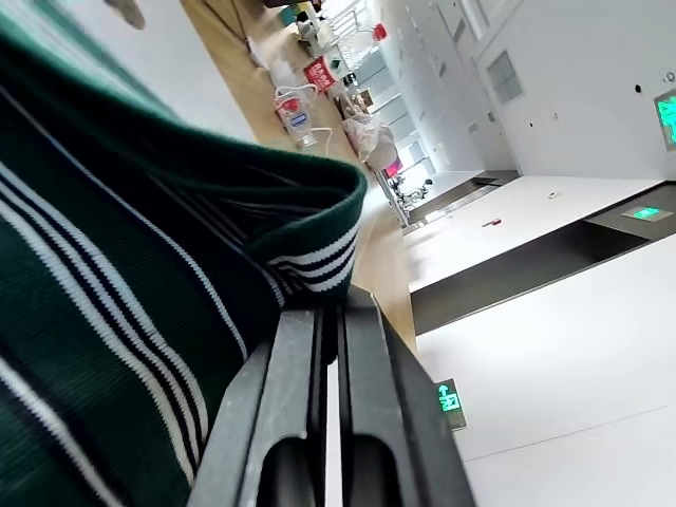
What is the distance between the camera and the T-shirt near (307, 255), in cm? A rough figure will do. 7 cm
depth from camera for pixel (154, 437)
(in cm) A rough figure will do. 7 cm
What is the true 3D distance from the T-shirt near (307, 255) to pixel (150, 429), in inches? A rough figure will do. 2 in
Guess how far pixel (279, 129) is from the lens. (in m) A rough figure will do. 0.46 m
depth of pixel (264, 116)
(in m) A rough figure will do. 0.43 m
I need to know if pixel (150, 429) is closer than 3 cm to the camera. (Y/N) N
